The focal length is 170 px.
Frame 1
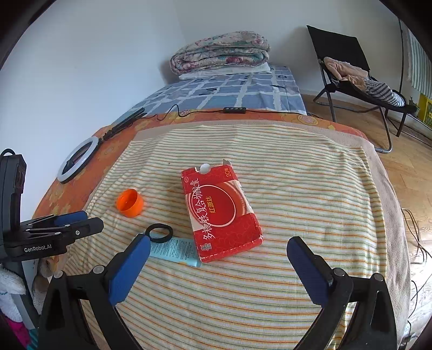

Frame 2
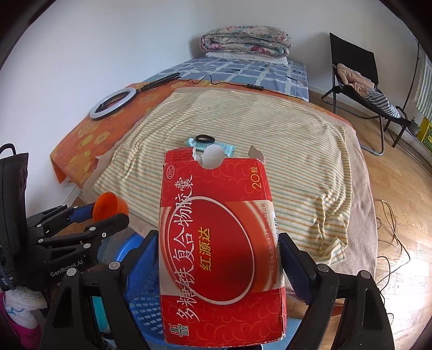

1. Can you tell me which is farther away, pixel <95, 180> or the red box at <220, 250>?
pixel <95, 180>
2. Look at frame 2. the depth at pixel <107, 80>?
61.5 centimeters
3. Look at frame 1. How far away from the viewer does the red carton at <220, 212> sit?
20.7 centimeters
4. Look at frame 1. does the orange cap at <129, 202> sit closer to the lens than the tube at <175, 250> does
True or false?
false
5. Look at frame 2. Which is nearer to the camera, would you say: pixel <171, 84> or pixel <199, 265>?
pixel <199, 265>
